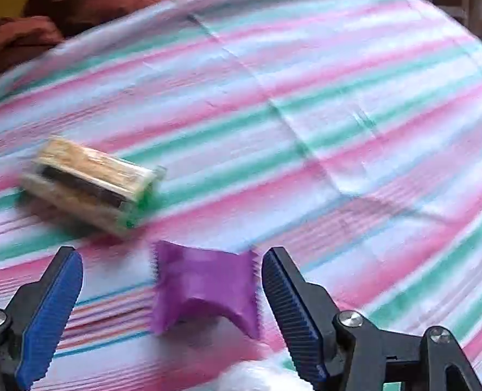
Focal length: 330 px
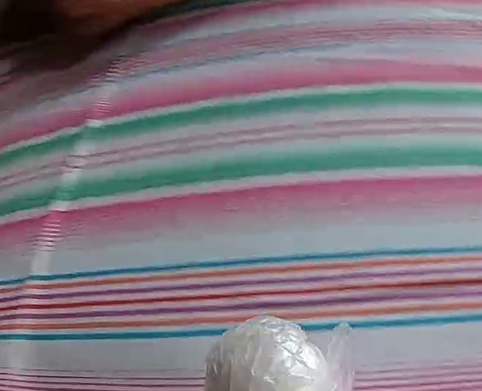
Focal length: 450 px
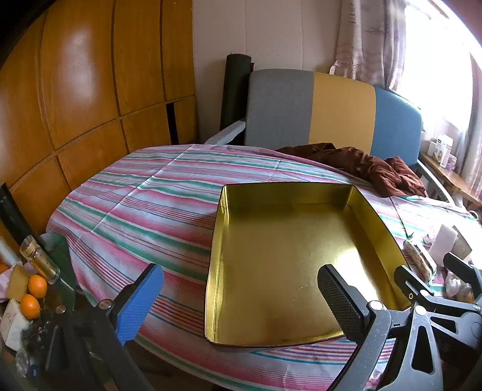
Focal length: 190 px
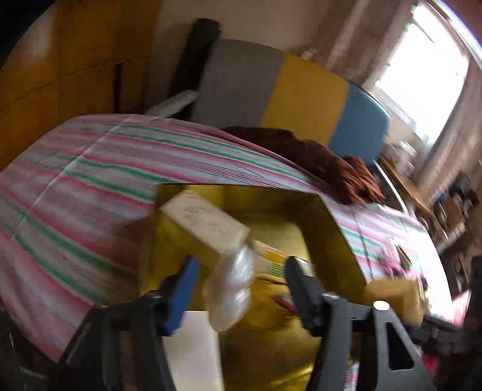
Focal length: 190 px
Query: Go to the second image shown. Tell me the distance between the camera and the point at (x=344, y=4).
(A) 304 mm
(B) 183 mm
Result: A
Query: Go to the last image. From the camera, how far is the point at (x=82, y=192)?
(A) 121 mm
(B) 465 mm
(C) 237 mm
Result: C
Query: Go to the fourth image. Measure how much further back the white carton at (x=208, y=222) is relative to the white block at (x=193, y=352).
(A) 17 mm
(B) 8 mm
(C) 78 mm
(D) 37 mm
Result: C
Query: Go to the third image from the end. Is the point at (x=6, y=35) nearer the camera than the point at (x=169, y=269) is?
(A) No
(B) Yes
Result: A
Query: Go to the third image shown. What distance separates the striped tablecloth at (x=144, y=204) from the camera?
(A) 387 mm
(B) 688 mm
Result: A
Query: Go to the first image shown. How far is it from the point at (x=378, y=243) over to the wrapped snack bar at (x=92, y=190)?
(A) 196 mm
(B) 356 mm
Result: A
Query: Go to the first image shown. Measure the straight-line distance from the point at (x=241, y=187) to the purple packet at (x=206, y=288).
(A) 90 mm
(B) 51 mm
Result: A
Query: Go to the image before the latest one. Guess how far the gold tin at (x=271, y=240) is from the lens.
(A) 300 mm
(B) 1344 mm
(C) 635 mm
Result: A
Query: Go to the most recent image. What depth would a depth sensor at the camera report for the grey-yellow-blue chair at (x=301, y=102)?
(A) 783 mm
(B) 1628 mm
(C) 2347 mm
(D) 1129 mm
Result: A
